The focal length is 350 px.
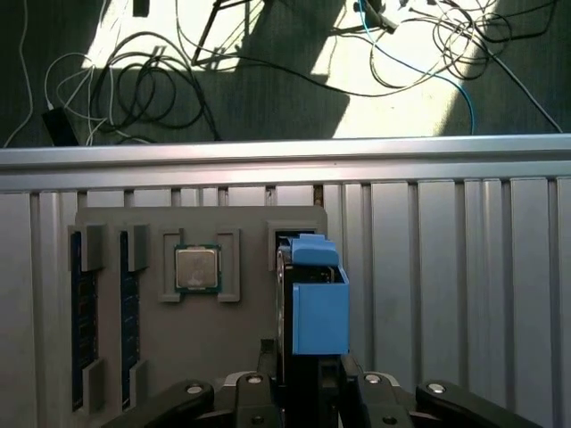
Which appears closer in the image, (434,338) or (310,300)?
(310,300)

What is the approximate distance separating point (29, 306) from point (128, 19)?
1144mm

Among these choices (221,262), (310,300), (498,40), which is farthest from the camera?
(498,40)

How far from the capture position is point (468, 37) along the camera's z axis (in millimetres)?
1127

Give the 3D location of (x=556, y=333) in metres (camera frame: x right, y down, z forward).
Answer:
(0.233, 0.098, 0.300)

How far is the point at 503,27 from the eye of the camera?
112.4cm

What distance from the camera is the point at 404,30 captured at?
1125mm

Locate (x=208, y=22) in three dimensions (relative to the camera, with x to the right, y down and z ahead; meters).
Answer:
(-0.229, -0.583, 1.040)

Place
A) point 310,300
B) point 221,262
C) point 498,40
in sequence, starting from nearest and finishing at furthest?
point 310,300 < point 221,262 < point 498,40

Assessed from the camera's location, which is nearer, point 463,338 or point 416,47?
point 463,338

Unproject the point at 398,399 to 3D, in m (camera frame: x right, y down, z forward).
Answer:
(0.034, 0.055, 0.106)

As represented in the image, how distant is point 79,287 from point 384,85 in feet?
3.60

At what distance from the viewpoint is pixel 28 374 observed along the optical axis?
297 mm

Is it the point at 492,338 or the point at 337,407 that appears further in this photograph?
the point at 492,338

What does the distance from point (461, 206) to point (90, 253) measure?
30.5 cm

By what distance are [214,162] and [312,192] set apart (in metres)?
0.09

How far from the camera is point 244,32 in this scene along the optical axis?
1.13 meters

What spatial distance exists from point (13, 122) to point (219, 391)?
1.40m

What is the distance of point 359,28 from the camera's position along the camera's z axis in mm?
1125

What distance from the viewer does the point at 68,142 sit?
113.5 cm

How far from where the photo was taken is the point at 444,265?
0.30 metres

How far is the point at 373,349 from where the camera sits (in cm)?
29.9

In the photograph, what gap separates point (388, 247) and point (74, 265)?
0.819ft
